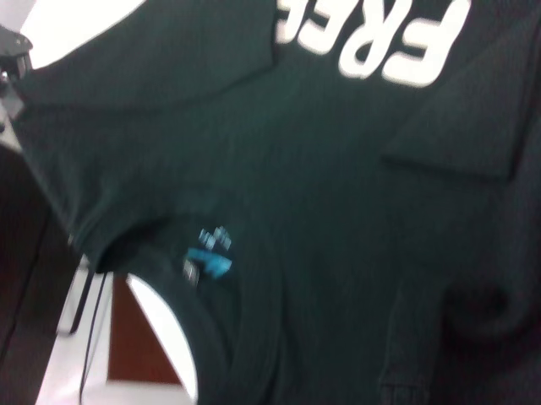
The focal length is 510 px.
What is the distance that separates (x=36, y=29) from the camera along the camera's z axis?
0.687 meters

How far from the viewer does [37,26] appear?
2.256ft

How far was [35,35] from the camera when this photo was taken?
68.2cm

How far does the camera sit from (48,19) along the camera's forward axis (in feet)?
2.197

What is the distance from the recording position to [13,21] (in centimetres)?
78.0
